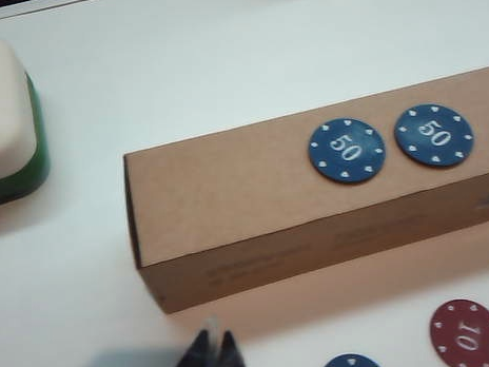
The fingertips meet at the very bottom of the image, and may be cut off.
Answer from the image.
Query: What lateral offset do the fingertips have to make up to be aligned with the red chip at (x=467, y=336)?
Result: About 4.7 in right.
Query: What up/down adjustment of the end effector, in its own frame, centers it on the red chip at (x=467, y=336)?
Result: The gripper should go 5.0 in down.
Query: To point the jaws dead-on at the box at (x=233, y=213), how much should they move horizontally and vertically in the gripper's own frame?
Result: It's 0.2 in left and 2.1 in down.
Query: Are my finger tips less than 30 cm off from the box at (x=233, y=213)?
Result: yes
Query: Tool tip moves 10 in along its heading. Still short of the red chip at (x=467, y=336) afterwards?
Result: no
